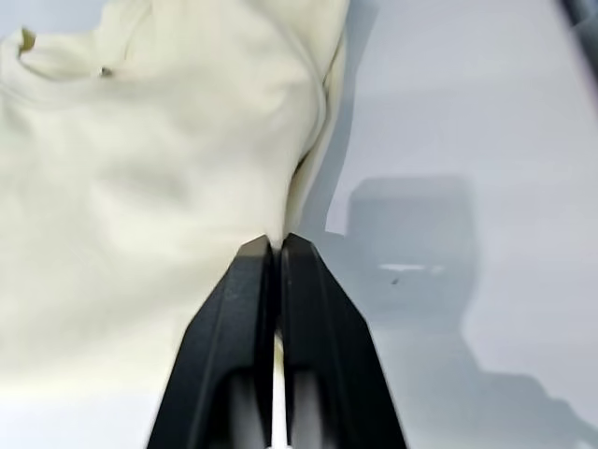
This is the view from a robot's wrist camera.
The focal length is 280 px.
Measured in 3D, the distance from the surface at [105, 41] to the surface at [259, 202] is 20.4 cm.
The distance from the camera to the surface at [260, 248] is 8.1 cm.
Relative to the camera, the surface at [401, 303] sits at a depth of 11.4 cm.
The depth of the surface at [489, 234] is 11.6 cm.
The actual distance between the surface at [333, 36] and the surface at [260, 248] is close to 11.8 cm.
Weighing the surface at [105, 41] against the surface at [259, 202] for camera distance, the nearer is the surface at [259, 202].
